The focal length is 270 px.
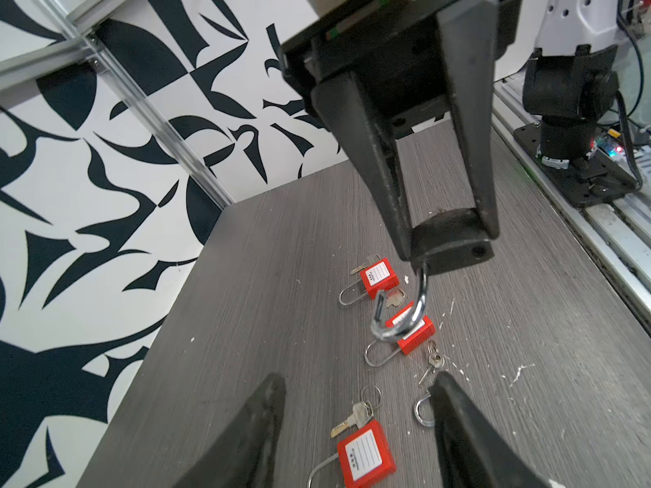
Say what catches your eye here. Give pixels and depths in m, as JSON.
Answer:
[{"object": "silver key", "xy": [354, 416], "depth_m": 0.303}, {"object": "red padlock", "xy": [365, 456], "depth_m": 0.258}]

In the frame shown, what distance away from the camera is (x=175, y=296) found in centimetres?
66.8

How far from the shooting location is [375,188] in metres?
0.113

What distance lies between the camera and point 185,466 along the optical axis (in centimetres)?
37.0

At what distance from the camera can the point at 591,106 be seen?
275mm

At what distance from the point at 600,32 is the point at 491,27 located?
0.313m

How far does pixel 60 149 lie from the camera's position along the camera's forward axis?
0.551 metres

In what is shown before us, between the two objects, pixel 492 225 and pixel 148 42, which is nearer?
pixel 492 225

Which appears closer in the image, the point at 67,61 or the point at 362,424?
the point at 362,424

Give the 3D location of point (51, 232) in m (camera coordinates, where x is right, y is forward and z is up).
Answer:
(-0.453, 0.513, 0.020)

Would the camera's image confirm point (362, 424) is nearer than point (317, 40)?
No

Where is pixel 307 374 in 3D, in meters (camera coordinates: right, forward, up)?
(-0.021, 0.363, -0.157)

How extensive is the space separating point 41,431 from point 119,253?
27.3 cm

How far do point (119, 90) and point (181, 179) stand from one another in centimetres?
21.4

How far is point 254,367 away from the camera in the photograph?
413mm

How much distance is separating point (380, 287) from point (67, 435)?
1.674ft

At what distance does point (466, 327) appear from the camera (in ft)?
0.982

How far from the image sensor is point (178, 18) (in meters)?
0.583
